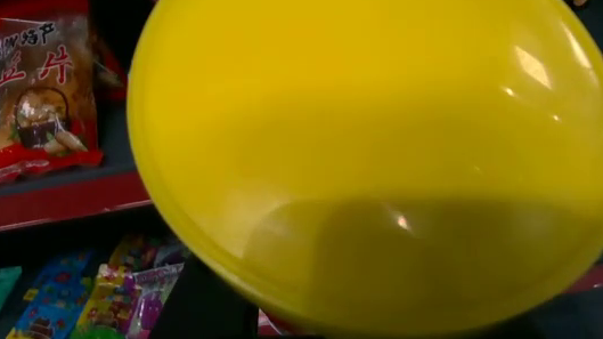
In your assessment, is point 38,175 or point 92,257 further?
point 92,257

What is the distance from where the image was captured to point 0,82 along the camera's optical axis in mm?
471

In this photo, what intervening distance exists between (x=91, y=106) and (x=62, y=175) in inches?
3.90

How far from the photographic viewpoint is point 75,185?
0.421 metres

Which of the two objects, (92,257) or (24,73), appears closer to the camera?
(24,73)

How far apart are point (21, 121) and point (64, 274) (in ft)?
1.794

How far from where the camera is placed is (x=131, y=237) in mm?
879

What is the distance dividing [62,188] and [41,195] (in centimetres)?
2.8

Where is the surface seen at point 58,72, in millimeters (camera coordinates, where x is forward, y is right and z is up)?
(455, -297, 118)

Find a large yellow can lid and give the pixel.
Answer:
(377, 135)

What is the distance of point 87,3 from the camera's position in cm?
50.3

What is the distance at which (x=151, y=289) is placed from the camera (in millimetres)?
743

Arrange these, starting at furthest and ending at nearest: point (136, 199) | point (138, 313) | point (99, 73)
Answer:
point (138, 313) > point (99, 73) > point (136, 199)

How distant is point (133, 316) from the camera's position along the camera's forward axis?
72.6cm

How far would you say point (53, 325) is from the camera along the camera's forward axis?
0.771m

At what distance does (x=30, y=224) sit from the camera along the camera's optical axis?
0.435 meters

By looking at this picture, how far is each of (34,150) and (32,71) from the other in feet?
0.335

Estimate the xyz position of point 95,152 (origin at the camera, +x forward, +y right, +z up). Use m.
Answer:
(0.433, -0.240, 0.020)
